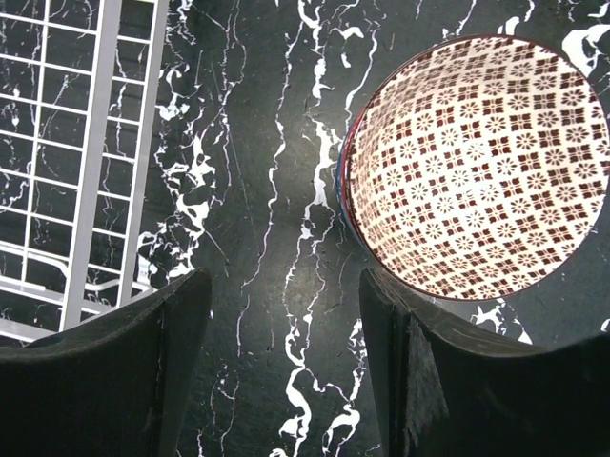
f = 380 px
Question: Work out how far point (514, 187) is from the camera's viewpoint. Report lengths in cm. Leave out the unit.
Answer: 19.2

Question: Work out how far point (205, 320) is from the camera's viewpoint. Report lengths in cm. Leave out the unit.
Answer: 13.9

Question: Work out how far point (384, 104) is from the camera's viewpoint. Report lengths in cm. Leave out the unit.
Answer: 16.4

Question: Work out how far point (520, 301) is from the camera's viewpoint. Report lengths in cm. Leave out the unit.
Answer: 28.3

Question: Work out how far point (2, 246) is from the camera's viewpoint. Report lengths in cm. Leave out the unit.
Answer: 32.1

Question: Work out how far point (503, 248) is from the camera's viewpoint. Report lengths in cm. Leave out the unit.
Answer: 18.6

